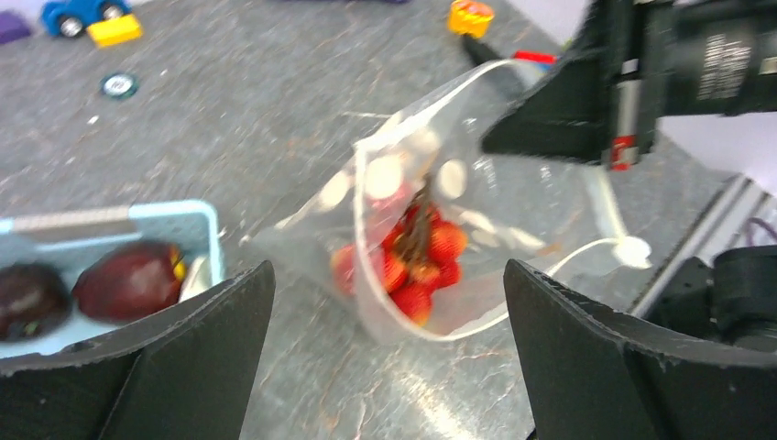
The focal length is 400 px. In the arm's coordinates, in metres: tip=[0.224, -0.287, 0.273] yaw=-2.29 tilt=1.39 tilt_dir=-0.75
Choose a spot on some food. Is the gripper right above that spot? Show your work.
Food: pixel (33, 291)
Spot straight below the gripper: (343, 370)
Offset right in the image ≈ -0.249 m
Offset up in the image ≈ 0.046 m
Image right, in the arm's axes = (cos(yaw), sin(yaw)) = (cos(-2.29), sin(-2.29)) = (-0.659, -0.752)
Image up, in the arm's axes = (-sin(yaw), cos(yaw)) = (0.752, -0.659)
Move = offset right · image right + offset up · image up = -0.249 · (-0.659, -0.752) + 0.046 · (0.752, -0.659) = (0.199, 0.157) m
Goal = tip + move = (0.224, -0.287) + (0.199, 0.157) = (0.423, -0.130) m
Length of the move = √(0.199² + 0.157²) = 0.253 m
Lined up (within 0.02 m)? 0.253 ≥ 0.02, so no
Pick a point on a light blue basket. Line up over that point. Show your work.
Light blue basket: pixel (66, 240)
Spot straight below the gripper: (343, 370)
Offset right in the image ≈ -0.235 m
Offset up in the image ≈ 0.086 m
Image right, in the arm's axes = (cos(yaw), sin(yaw)) = (cos(-2.29), sin(-2.29)) = (-0.659, -0.752)
Image up, in the arm's axes = (-sin(yaw), cos(yaw)) = (0.752, -0.659)
Move = offset right · image right + offset up · image up = -0.235 · (-0.659, -0.752) + 0.086 · (0.752, -0.659) = (0.220, 0.120) m
Goal = tip + move = (0.224, -0.287) + (0.220, 0.120) = (0.444, -0.167) m
Length of the move = √(0.220² + 0.120²) = 0.251 m
Already lined up (within 0.02 m)? 0.251 ≥ 0.02, so no
